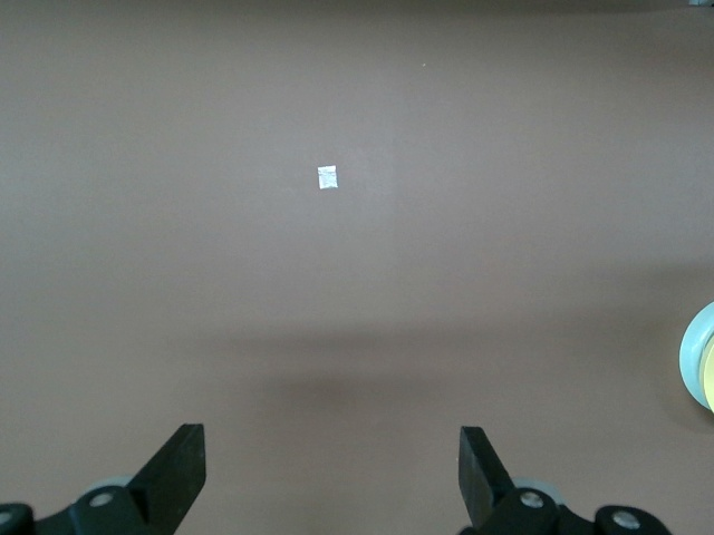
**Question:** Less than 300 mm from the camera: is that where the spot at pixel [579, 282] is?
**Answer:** No

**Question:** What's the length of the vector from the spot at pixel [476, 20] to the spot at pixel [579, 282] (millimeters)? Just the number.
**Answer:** 385

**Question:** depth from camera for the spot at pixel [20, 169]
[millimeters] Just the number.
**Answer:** 575

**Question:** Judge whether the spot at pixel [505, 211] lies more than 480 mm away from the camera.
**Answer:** Yes

